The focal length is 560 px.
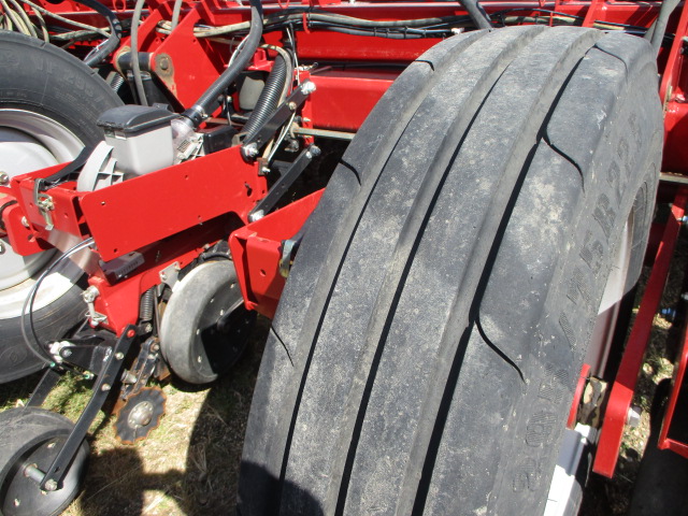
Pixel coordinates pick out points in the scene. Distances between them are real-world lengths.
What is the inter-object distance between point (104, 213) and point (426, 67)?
3.57 ft

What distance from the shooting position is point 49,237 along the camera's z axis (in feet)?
6.76

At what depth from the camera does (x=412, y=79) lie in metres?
1.19

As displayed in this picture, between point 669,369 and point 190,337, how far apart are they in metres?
2.09

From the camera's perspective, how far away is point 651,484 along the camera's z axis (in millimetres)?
1445

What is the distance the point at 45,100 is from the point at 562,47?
1905mm

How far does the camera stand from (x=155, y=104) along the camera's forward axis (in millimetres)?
2320

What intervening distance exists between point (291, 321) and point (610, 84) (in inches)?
29.4

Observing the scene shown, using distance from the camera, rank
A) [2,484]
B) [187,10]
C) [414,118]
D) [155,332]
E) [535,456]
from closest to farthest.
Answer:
[535,456]
[414,118]
[2,484]
[155,332]
[187,10]

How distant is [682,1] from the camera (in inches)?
79.6

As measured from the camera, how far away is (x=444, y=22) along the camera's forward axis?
2.24m

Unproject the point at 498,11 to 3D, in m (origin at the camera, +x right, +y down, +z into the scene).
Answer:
(0.61, -0.98, 2.24)

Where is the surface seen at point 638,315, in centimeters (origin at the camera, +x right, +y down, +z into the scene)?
(77, 15, 147)

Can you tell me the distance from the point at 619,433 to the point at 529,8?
5.33 feet

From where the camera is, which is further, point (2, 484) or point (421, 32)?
point (421, 32)

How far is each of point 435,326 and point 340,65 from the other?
2.01 meters

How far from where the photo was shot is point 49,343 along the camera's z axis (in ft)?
6.67

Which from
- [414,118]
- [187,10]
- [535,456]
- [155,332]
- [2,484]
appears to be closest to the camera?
[535,456]

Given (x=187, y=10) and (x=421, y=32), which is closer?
(x=421, y=32)

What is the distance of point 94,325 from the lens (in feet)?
6.82

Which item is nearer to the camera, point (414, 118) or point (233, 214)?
point (414, 118)

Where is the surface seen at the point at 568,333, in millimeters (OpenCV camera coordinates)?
(356, 120, 896)

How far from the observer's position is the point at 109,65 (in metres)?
2.98
